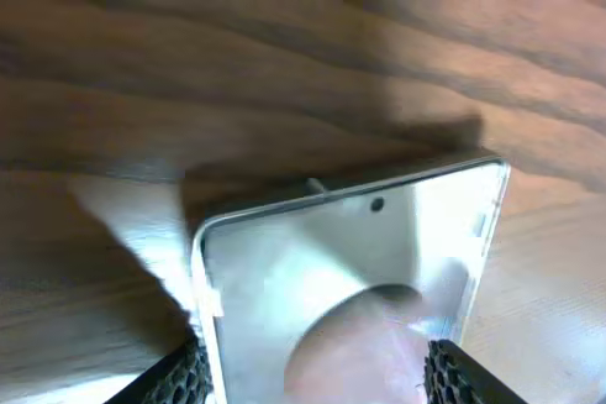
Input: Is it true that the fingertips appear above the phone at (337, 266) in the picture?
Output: no
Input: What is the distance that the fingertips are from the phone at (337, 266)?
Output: around 2.6 centimetres
